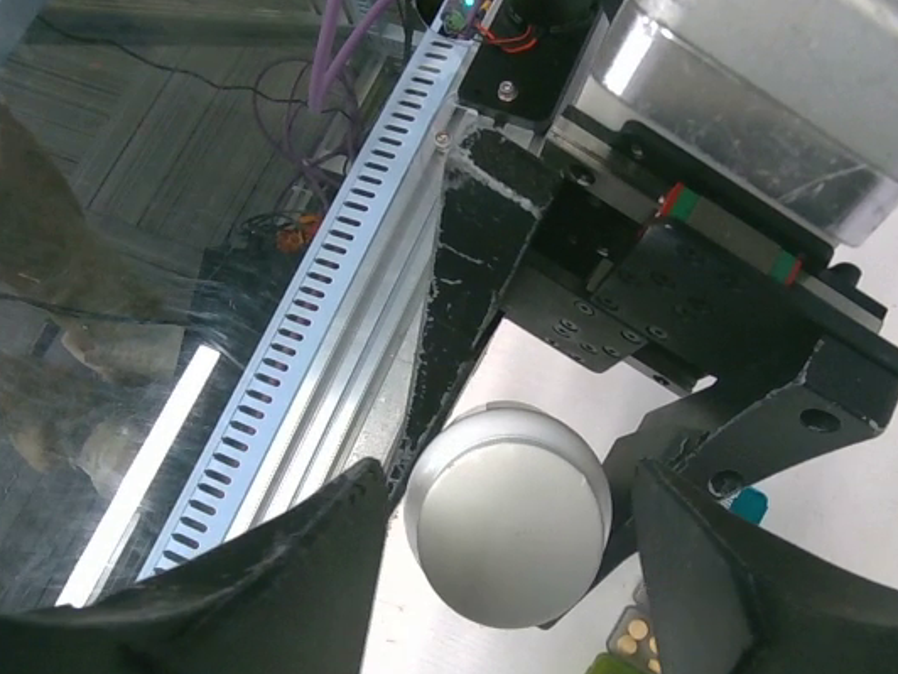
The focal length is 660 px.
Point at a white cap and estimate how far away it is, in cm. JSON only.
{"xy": [508, 505], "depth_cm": 13.4}
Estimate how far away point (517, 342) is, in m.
0.409
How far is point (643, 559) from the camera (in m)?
0.135
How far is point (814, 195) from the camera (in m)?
0.079
